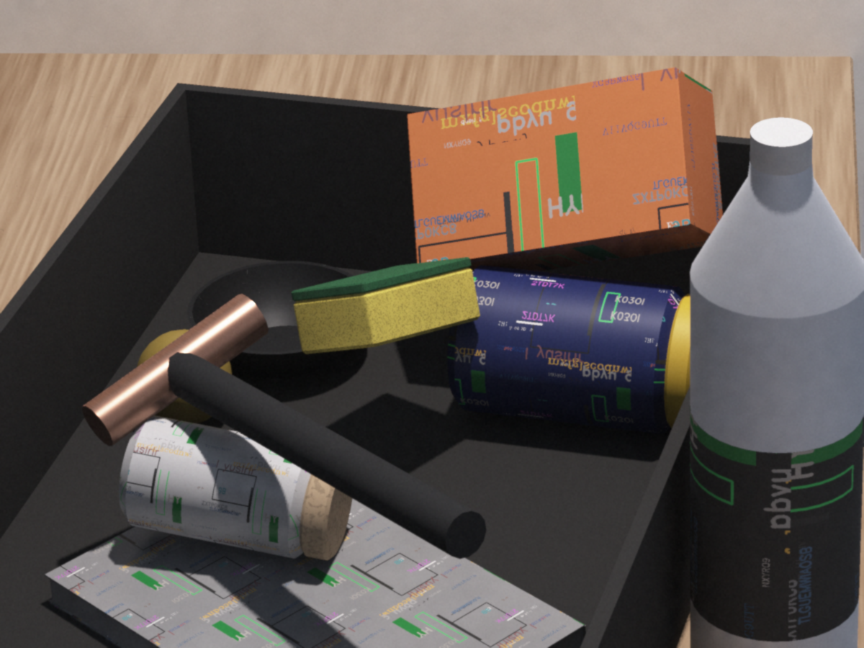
Input: Compute the depth of the surface at (358,284) in camera coordinates.
Output: About 1.89 m.
Input: The jar at (227,492) is how far from the box at (567,173)?
Output: About 0.30 m.
Input: The box at (567,173) — depth?
Output: About 1.98 m.
